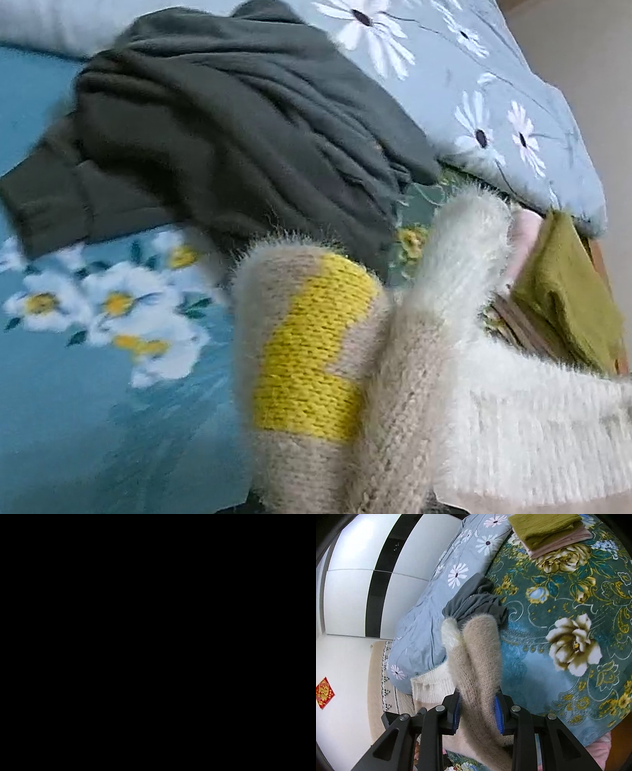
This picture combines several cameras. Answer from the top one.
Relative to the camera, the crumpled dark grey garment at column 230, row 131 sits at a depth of 393 millimeters.
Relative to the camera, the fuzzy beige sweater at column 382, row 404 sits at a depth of 97 millimeters.
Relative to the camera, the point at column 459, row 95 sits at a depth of 765 millimeters.
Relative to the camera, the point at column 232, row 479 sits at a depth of 354 millimeters.
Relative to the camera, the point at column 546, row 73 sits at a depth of 2344 millimeters.
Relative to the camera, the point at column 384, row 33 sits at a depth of 695 millimeters.
